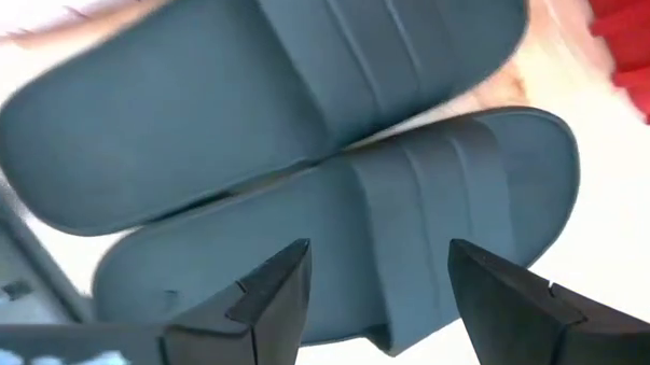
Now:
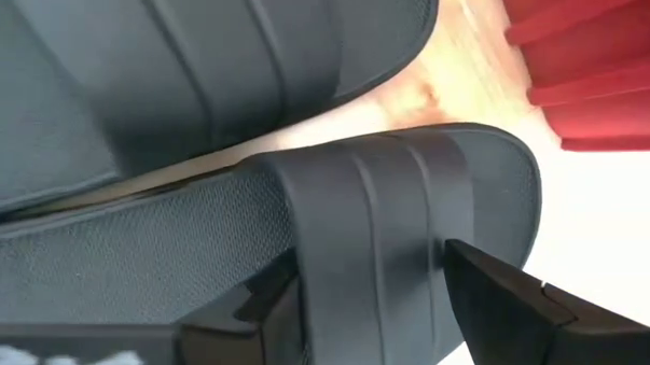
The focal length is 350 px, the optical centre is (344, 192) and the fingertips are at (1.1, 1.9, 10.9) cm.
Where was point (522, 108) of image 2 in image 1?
[606, 89]
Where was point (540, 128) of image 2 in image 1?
[625, 106]
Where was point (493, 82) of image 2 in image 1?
[577, 69]
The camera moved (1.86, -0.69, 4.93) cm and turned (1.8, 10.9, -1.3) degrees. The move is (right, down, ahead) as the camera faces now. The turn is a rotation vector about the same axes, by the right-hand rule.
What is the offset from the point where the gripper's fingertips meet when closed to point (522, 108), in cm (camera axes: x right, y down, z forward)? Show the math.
Match in image 1: (606, 89)
Lens distortion: small, but the point shifts too little to triangulate reliably
Depth ≈ 16.1 cm
Right of the camera = (x - centre x) × depth / focal length = (522 - 344) × 16.1 / 350 = 8.2 cm
Down from the camera = (y - centre y) × depth / focal length = (108 - 192) × 16.1 / 350 = -3.9 cm
From the fingertips = (right, down, depth) - fingertips = (8.2, -3.9, 16.1) - (1.1, 1.9, 10.9) = (7.1, -5.8, 5.2) cm
Between the fingers? no
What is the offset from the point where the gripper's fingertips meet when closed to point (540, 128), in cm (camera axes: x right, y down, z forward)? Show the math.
Match in image 1: (625, 106)
Lens distortion: small, but the point shifts too little to triangulate reliably
Depth ≈ 16.6 cm
Right of the camera = (x - centre x) × depth / focal length = (540 - 344) × 16.6 / 350 = 9.3 cm
Down from the camera = (y - centre y) × depth / focal length = (128 - 192) × 16.6 / 350 = -3.0 cm
From the fingertips = (right, down, depth) - fingertips = (9.3, -3.0, 16.6) - (1.1, 1.9, 10.9) = (8.2, -4.9, 5.7) cm
Between the fingers? no
